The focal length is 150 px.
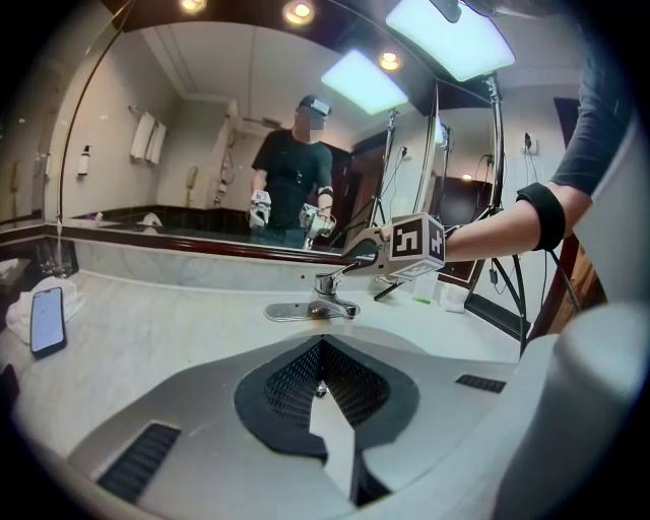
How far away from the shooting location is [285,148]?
858mm

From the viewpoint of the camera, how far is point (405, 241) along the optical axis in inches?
7.86

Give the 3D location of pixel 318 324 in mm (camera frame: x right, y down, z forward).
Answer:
(-7, 157, 346)

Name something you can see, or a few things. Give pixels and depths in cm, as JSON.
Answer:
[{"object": "faucet", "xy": [325, 297], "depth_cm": 34.8}]

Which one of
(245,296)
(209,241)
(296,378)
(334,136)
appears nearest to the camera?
(296,378)

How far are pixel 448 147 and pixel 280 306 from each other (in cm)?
124.9

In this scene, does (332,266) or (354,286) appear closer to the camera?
(332,266)

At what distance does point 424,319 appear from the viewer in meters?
0.44

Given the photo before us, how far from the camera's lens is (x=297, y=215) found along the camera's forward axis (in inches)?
41.11

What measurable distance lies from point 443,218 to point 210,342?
3.691 ft

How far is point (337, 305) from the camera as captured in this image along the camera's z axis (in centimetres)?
30.3

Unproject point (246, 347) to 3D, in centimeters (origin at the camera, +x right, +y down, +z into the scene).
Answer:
(-13.3, 15.9, 23.3)

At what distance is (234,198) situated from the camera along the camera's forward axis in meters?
1.79

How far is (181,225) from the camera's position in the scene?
4.195 feet

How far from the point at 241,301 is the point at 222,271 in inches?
3.48

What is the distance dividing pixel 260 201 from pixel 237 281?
46.0 centimetres

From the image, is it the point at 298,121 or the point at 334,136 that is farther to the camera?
the point at 334,136

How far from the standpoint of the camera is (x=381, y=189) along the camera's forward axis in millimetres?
813
